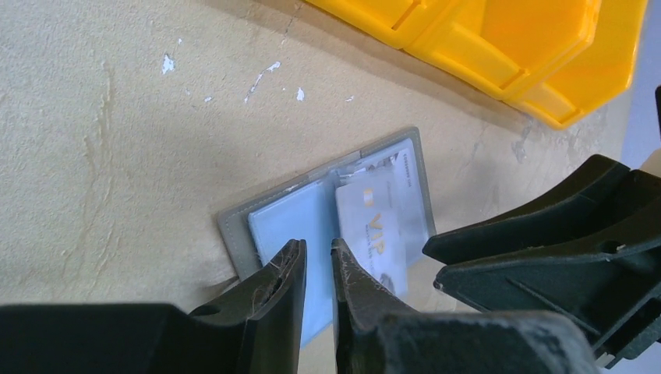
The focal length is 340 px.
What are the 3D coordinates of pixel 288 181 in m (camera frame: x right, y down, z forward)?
(-0.028, -0.005, 0.199)

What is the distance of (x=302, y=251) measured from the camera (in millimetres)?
129

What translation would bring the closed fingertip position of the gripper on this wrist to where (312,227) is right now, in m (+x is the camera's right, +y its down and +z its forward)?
(-0.007, -0.002, 0.064)

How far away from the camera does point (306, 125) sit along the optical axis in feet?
0.66

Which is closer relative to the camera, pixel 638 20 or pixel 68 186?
pixel 68 186

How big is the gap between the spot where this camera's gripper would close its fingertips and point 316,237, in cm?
6.6

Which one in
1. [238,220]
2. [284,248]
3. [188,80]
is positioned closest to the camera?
[284,248]

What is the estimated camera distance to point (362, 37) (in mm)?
216

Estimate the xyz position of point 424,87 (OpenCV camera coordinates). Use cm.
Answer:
(6.8, -7.9, 25.7)

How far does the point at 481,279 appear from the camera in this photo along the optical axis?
17.2cm

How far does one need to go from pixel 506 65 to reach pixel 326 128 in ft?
0.47

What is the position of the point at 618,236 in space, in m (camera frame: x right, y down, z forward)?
(0.133, 0.022, 0.155)

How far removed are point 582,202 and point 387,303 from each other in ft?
0.58

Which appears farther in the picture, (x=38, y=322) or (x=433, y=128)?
(x=433, y=128)

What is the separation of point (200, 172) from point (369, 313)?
0.426 ft

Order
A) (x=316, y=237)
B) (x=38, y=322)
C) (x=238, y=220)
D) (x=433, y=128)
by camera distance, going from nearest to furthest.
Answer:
(x=38, y=322) → (x=238, y=220) → (x=316, y=237) → (x=433, y=128)

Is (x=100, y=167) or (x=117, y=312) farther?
(x=100, y=167)

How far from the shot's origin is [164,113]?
15.6 centimetres

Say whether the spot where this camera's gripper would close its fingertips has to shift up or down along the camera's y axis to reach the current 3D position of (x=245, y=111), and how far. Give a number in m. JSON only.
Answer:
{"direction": "up", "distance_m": 0.067}

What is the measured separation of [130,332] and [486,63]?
257mm

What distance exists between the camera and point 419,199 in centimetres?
25.6

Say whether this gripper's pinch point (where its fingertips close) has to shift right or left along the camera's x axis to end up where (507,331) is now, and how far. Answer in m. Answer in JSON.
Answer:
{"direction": "right", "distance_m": 0.024}

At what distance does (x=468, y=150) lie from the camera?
30.3cm

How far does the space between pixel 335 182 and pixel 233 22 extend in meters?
0.11

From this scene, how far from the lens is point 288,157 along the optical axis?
19.8 cm

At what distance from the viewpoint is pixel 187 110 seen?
0.16 metres

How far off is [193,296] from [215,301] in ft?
0.37
